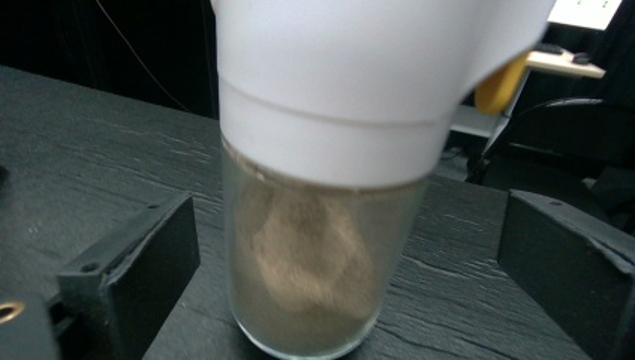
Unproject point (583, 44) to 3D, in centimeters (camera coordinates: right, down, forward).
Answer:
(128.9, -65.5, 156.4)

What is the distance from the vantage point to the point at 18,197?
172 mm

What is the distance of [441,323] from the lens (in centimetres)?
15.4

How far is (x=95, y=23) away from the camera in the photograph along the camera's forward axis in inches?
50.76

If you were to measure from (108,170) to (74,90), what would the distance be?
12.9 centimetres

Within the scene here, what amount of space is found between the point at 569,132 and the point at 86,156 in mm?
994

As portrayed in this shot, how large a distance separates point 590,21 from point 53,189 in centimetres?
210.0

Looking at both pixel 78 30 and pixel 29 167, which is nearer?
pixel 29 167

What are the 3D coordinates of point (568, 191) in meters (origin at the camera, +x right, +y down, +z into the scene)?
(0.866, 0.040, 1.113)

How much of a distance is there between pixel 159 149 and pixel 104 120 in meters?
0.059

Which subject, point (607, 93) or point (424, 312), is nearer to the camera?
point (424, 312)

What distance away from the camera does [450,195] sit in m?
0.237

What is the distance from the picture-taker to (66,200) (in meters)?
0.175

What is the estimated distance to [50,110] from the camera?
0.805 feet

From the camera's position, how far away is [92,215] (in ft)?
0.559

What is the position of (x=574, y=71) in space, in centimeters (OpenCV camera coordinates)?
(107.6, -45.3, 135.1)

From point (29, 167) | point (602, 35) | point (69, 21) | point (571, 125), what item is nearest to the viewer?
point (29, 167)

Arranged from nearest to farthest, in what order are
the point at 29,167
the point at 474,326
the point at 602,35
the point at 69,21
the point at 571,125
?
the point at 474,326 → the point at 29,167 → the point at 571,125 → the point at 69,21 → the point at 602,35

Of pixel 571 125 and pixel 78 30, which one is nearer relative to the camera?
pixel 571 125

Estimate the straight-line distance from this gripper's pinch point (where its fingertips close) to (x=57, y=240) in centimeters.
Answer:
14.2

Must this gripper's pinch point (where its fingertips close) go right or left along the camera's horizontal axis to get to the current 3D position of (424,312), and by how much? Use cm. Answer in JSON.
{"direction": "right", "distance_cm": 4.3}

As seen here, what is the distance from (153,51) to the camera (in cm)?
141.5

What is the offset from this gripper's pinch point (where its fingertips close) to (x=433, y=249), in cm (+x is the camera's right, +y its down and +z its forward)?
(6.0, 3.5, 7.9)

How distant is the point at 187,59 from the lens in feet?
4.856

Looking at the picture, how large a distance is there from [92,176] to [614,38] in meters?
2.072

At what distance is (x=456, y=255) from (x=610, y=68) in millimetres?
1943

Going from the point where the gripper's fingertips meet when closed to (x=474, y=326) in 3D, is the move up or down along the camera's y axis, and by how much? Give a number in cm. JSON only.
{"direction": "down", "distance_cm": 6.3}
